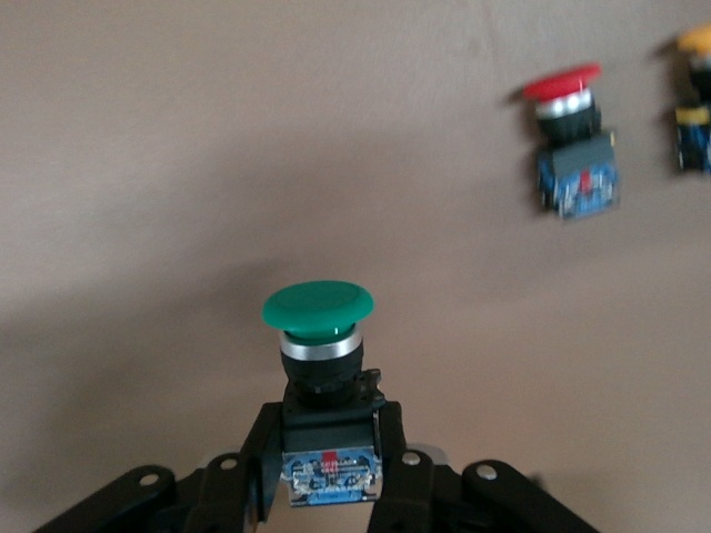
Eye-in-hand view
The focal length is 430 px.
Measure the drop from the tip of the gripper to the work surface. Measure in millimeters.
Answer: approximately 138 mm
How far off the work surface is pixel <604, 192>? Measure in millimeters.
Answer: approximately 27 mm
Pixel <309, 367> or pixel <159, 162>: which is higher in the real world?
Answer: pixel <309, 367>
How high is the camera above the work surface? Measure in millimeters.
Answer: approximately 271 mm
